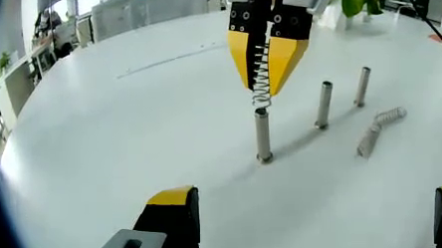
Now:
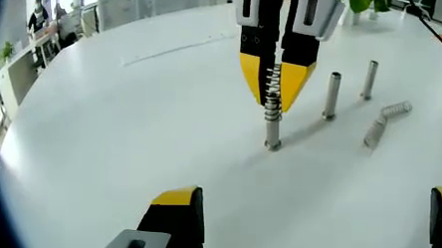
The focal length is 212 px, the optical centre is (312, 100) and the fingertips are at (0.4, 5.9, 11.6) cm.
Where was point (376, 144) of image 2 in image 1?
[370, 152]
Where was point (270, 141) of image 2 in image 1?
[261, 154]
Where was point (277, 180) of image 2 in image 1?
[270, 192]
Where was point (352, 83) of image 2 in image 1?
[345, 91]
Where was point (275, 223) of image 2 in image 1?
[270, 234]
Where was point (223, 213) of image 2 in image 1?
[218, 223]
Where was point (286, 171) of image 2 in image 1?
[280, 182]
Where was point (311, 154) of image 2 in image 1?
[304, 165]
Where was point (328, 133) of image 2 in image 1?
[321, 143]
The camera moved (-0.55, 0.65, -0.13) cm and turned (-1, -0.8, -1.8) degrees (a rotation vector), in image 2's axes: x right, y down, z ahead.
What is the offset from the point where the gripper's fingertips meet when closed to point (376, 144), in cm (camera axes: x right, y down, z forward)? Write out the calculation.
Match in image 1: (370, 152)
Lens distortion: small
Without the rotation = (370, 152) rotated by (1, 0.8, 1.8) degrees = (371, 150)
Shift in y = 150 - 144 = 6 px, too small to triangulate
Depth by eye ≈ 22.2 cm
Right of the camera ≈ 7.0 cm
Down from the camera ≈ 4.9 cm
Offset = (right, down, depth) - fingertips = (7.0, 4.9, 22.2) - (0.4, 5.9, 11.6) = (6.6, -1.0, 10.6) cm
Would closing now pinch that exact spot? no
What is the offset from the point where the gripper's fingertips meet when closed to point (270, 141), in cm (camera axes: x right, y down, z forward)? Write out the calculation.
Match in image 1: (261, 154)
Lens distortion: small
Without the rotation = (261, 154) rotated by (1, 0.8, 1.8) degrees = (263, 148)
Shift in x = 263 - 270 = -7 px, too small to triangulate
Depth by eye ≈ 19.5 cm
Right of the camera ≈ -4.0 cm
Down from the camera ≈ 3.9 cm
Offset = (right, down, depth) - fingertips = (-4.0, 3.9, 19.5) - (0.4, 5.9, 11.6) = (-4.4, -2.0, 7.9) cm
Would closing now pinch that exact spot? no
